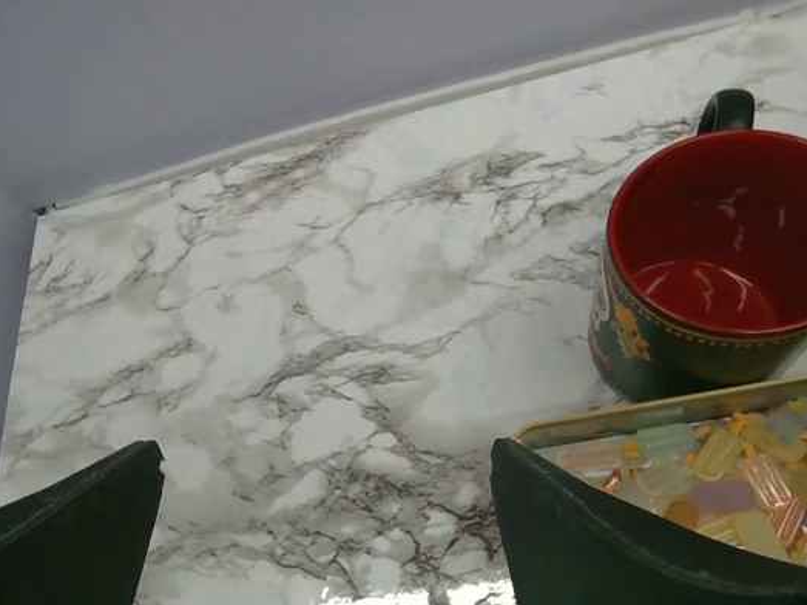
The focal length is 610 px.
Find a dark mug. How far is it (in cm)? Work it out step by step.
Position in the image: (716, 284)
Edge pixels: (712, 98), (712, 388)
Size in pixels = 388 − 98 = 290 px
True size ≈ 14.4 cm
Distance = focal length × true size / size in pixels = 610 × 14.4 / 290 = 30.3 cm
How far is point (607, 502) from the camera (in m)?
0.100
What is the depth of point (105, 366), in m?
0.465
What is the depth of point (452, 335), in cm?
39.3
